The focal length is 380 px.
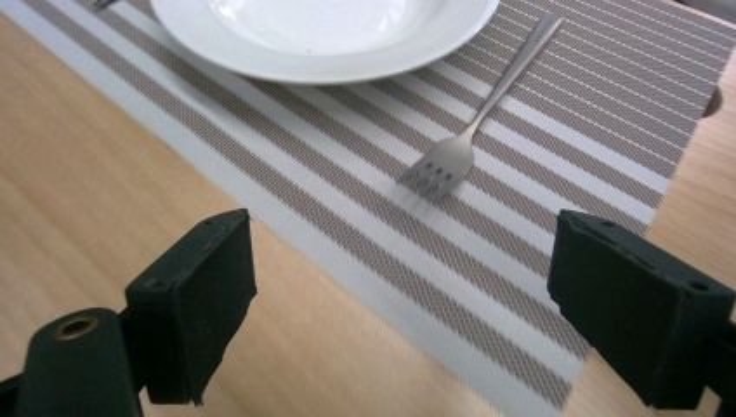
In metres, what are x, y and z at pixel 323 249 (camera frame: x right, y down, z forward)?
(-0.020, 0.019, 0.177)

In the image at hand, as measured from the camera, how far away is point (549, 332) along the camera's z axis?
162 mm

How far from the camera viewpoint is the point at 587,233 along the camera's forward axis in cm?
8.4

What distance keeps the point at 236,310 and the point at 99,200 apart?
0.150m

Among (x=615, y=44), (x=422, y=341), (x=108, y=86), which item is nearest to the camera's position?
(x=422, y=341)

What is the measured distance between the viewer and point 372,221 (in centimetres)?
18.5

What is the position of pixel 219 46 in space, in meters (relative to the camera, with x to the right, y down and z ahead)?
(-0.076, -0.083, 0.194)

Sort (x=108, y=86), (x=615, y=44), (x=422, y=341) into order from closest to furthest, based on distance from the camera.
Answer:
1. (x=422, y=341)
2. (x=108, y=86)
3. (x=615, y=44)

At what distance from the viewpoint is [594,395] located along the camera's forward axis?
0.151 metres

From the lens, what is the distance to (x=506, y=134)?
210mm

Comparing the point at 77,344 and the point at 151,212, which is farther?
the point at 151,212

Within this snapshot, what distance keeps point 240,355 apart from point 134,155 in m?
0.124

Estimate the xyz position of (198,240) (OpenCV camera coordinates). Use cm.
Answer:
(-3.6, 0.7, 7.9)

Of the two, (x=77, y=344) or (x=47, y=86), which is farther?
(x=47, y=86)

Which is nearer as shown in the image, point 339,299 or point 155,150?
point 339,299

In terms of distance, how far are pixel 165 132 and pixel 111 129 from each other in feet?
0.103

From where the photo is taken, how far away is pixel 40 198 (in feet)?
0.623

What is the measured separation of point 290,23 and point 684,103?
246mm

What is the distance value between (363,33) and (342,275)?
15.7 centimetres

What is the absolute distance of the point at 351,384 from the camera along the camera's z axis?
0.152 meters

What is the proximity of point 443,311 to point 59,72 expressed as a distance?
266 millimetres

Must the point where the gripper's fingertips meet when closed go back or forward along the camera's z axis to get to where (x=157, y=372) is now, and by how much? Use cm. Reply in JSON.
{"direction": "back", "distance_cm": 4.6}

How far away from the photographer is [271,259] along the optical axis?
175 mm

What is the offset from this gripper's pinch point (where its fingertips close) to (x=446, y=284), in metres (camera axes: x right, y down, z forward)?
(0.027, 0.028, 0.058)

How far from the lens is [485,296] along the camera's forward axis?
0.169m

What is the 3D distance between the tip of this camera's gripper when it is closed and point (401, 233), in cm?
7.0

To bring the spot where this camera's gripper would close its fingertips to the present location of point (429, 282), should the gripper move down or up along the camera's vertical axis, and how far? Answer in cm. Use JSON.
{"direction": "down", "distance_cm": 2.7}
